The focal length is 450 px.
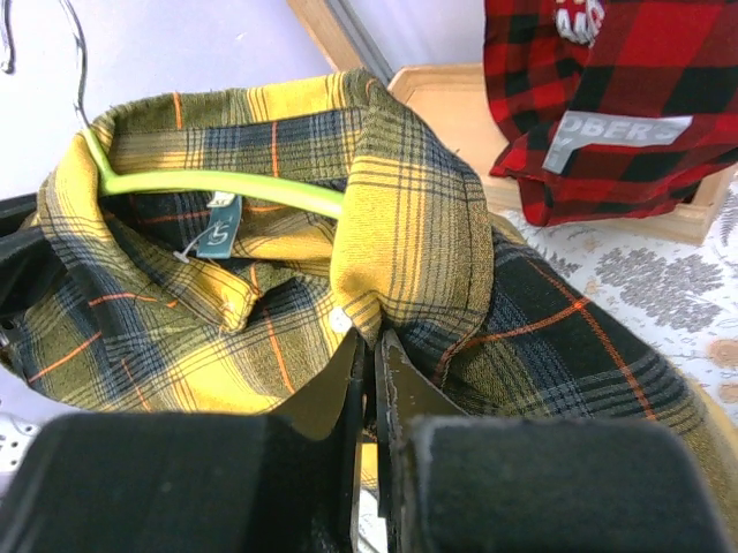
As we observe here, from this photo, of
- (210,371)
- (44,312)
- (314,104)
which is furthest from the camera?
(44,312)

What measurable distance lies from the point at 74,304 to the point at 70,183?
99 mm

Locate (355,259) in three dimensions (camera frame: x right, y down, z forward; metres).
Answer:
(-0.005, -0.007, 0.137)

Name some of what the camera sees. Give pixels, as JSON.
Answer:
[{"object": "thin lime-green wire hanger", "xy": [219, 182]}]

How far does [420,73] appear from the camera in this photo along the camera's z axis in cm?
84.5

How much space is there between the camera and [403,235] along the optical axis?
140 millimetres

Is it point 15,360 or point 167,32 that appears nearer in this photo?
point 15,360

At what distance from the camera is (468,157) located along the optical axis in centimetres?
72.0

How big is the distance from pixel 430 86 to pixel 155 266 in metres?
0.77

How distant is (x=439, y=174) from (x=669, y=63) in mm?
197

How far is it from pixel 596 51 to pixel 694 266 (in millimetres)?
335

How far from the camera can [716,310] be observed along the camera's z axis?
17.61 inches

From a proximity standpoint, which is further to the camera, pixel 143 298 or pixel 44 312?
pixel 44 312

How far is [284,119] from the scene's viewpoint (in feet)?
0.59

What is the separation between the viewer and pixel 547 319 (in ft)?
0.52

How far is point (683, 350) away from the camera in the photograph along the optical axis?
0.45m

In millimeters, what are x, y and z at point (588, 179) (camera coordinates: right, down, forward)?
(169, -80, 351)

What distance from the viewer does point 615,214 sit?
1.361ft
